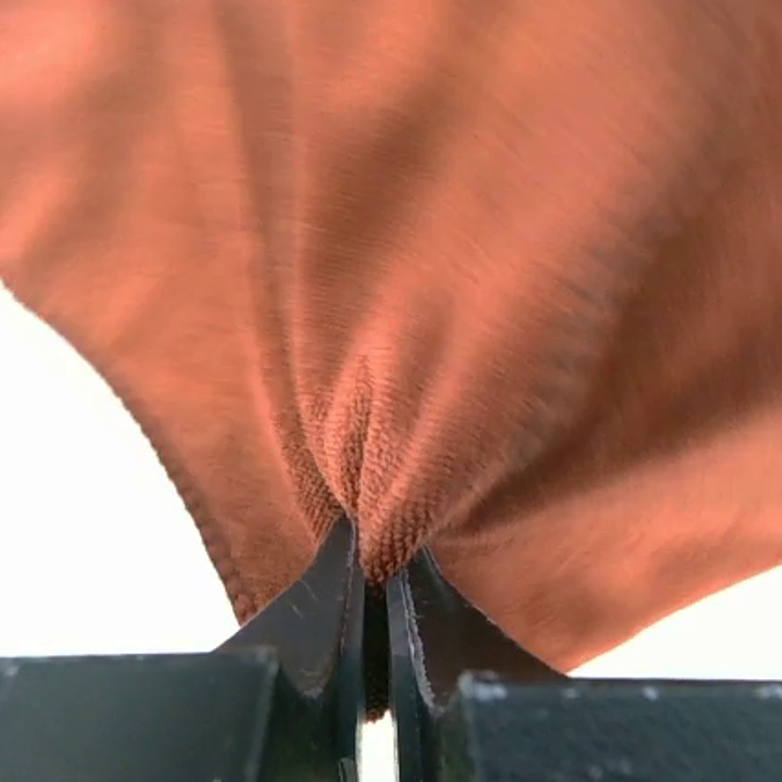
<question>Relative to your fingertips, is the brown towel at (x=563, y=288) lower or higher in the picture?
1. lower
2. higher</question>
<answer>2</answer>
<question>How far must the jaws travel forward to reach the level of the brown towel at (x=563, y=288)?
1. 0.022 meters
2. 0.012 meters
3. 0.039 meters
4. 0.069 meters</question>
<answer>3</answer>
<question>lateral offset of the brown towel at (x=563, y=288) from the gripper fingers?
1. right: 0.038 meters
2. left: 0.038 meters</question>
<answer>1</answer>
